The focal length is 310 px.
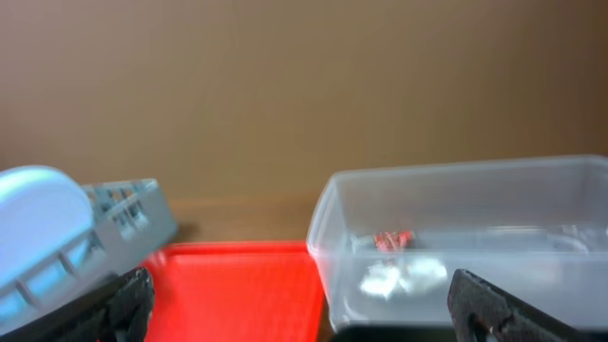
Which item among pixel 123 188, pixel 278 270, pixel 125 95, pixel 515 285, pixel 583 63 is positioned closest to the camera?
pixel 515 285

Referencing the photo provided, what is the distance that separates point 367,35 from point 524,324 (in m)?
0.53

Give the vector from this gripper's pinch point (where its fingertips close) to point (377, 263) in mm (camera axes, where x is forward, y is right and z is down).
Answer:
(169, 66, 45)

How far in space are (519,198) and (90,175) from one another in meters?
0.87

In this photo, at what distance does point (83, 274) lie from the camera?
1.323 ft

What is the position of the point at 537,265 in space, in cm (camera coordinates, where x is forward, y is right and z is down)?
(22.8, 17.6, 7.1)

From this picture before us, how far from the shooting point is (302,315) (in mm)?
341

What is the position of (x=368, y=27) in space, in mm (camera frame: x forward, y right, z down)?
(517, 113, -241)

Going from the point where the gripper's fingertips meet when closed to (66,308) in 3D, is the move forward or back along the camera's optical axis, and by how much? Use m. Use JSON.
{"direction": "back", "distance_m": 0.029}

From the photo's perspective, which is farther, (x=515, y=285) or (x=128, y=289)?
(x=515, y=285)

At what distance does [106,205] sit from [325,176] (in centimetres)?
44.4

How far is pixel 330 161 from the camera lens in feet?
2.04

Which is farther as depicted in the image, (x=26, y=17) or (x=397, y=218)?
(x=26, y=17)

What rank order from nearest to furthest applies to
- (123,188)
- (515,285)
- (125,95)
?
(515,285), (123,188), (125,95)

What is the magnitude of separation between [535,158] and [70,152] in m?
0.99

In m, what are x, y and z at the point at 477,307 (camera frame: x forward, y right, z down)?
(0.080, 0.046, 0.036)

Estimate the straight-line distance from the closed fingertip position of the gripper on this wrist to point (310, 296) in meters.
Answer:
0.29

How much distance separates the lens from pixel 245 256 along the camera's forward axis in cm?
46.5

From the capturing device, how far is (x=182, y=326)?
357 mm

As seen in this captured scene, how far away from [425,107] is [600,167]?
0.869 ft

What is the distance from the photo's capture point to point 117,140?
695mm

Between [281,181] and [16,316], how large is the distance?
17.45 inches

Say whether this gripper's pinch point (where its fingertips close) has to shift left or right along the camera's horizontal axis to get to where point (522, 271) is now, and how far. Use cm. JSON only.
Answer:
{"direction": "right", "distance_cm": 16.9}

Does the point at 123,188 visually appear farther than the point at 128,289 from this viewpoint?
Yes

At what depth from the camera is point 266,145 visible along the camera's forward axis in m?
0.64

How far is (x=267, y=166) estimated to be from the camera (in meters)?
0.65

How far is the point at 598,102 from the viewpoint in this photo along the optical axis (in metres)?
0.50
